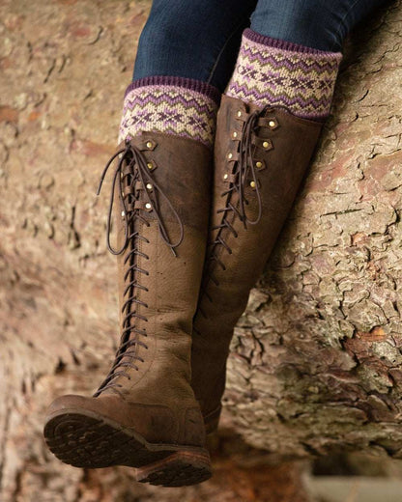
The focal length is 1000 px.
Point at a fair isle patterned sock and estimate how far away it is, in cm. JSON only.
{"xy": [284, 75], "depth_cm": 127.1}
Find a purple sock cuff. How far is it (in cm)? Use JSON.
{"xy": [284, 44], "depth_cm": 126.3}
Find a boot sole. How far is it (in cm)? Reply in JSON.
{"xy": [123, 450], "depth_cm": 119.4}
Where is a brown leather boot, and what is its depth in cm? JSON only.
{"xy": [149, 323], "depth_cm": 128.5}
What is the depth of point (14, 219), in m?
1.639
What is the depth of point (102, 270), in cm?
154.6
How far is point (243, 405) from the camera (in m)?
1.600
